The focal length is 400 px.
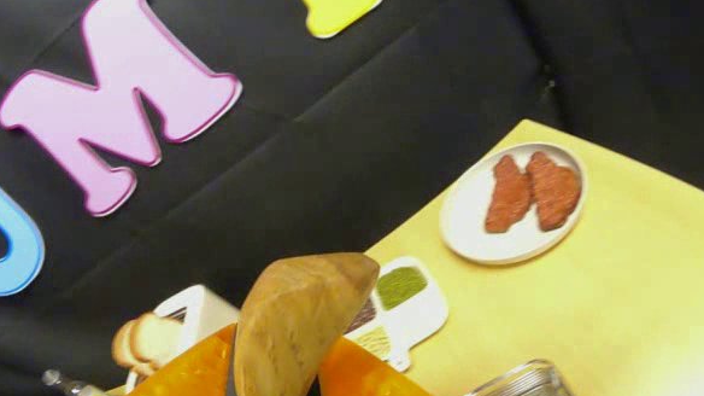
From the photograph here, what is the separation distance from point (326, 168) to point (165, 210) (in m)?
0.296

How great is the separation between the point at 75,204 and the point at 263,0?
522 mm

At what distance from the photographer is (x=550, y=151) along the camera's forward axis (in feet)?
1.735

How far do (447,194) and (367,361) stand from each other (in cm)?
55.9

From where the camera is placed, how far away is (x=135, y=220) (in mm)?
595

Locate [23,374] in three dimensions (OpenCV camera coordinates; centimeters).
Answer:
(-76.1, 55.6, 60.4)

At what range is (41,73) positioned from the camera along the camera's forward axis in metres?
0.446

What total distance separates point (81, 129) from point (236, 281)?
42.6cm

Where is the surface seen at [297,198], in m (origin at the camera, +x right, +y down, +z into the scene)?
(-0.098, 0.002, 0.689)

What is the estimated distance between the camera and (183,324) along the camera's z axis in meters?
0.463

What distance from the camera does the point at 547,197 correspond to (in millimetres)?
473

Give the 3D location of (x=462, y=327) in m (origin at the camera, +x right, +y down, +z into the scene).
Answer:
(0.138, 0.176, 0.429)

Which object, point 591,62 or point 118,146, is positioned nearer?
point 118,146

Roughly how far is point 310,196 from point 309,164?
0.216 ft

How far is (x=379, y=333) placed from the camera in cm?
48.0

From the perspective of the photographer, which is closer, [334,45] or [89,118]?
[89,118]

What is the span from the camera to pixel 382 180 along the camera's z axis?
740 mm

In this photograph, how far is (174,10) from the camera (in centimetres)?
50.6

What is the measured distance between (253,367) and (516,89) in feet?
2.889

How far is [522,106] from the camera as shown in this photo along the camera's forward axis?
824mm
